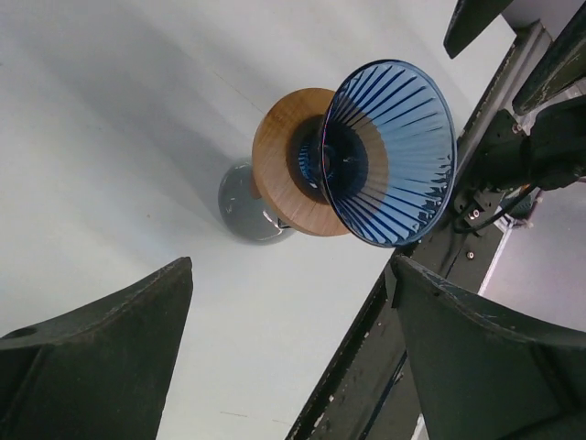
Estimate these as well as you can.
For the surface at x=298, y=45 versus the surface at x=254, y=422, the deeper object is the surface at x=298, y=45.
Weighing the surface at x=549, y=123 against the surface at x=160, y=214 for camera distance, the nearer is the surface at x=160, y=214.
The surface at x=54, y=314 and the surface at x=293, y=48 differ in depth, and the closer of them is the surface at x=54, y=314.
In camera coordinates, the surface at x=139, y=150 has a depth of 32.3 cm.
The real-world distance between the surface at x=254, y=422 and the surface at x=549, y=123 is approximately 45.2 cm.
Going straight from the surface at x=139, y=150 to the surface at x=54, y=314 covers 15.3 cm.
The real-world distance between the surface at x=298, y=45 and the surface at x=293, y=48 is approximately 0.7 cm.
